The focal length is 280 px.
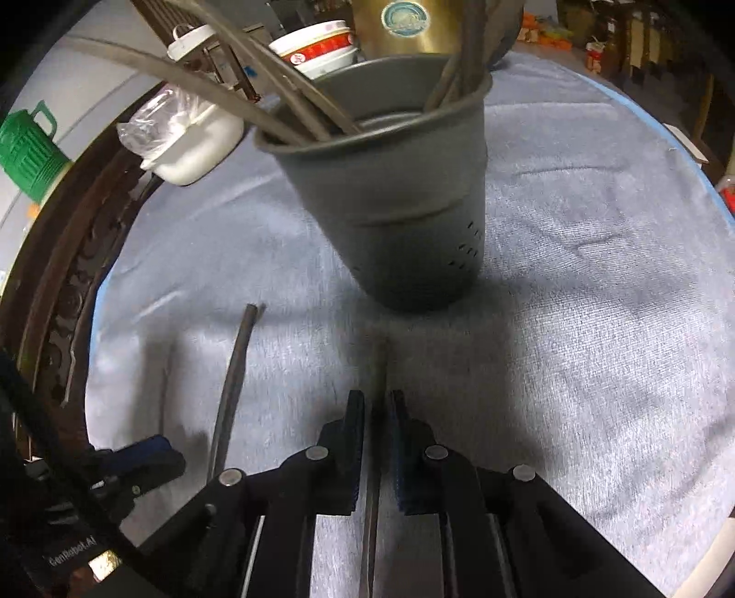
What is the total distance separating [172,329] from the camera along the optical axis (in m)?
0.199

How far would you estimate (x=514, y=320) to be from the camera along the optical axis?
0.408 feet

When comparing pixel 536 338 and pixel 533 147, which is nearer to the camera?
pixel 536 338

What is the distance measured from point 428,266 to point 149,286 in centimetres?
30.6

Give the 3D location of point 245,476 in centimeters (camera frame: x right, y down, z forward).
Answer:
(-3.7, 4.5, 6.9)

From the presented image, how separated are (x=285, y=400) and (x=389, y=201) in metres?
0.115

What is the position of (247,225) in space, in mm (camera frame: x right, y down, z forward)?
(-107, -85, 216)

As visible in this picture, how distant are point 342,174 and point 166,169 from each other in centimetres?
39.3

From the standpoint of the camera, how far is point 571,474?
0.295 ft

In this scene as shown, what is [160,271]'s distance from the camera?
247mm

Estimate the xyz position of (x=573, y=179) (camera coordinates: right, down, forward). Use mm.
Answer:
(143, -103, 144)

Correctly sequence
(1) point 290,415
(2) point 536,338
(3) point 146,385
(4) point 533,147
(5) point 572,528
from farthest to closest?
(3) point 146,385, (4) point 533,147, (1) point 290,415, (2) point 536,338, (5) point 572,528

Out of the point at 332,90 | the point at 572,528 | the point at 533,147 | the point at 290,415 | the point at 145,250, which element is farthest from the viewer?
the point at 145,250

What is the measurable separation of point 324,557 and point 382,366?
0.106 m

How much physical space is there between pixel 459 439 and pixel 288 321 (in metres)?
0.113

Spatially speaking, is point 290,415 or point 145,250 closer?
point 290,415

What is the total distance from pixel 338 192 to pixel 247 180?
251mm

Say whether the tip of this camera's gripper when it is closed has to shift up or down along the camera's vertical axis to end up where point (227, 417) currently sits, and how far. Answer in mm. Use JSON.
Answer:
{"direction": "down", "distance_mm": 21}

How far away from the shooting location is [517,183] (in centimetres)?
15.4

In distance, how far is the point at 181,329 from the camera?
0.635 feet

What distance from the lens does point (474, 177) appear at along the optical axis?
3.02 inches

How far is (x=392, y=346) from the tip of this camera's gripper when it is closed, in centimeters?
2.9

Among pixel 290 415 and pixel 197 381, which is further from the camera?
pixel 197 381

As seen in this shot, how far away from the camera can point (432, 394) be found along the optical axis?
0.124 m

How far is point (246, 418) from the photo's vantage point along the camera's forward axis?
0.482 ft

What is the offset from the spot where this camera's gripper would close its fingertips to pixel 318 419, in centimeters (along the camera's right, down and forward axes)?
(-2.8, 1.1, 0.6)

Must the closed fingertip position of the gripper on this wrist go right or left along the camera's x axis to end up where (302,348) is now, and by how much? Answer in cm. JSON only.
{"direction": "left", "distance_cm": 3.9}
